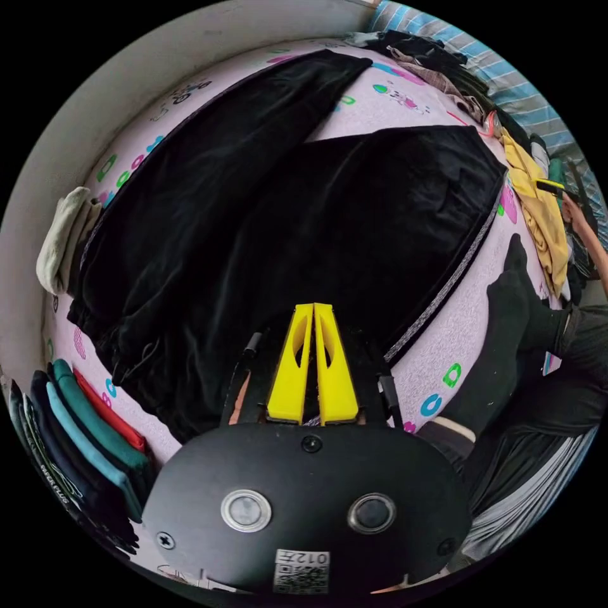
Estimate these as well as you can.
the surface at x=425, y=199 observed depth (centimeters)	24.7
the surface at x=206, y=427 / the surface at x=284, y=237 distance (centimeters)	32.9
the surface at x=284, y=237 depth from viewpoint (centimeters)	23.6
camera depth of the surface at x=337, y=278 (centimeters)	24.1
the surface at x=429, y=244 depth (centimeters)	24.6
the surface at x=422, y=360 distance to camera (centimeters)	25.1
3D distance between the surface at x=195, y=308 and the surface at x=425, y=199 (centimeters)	42.6
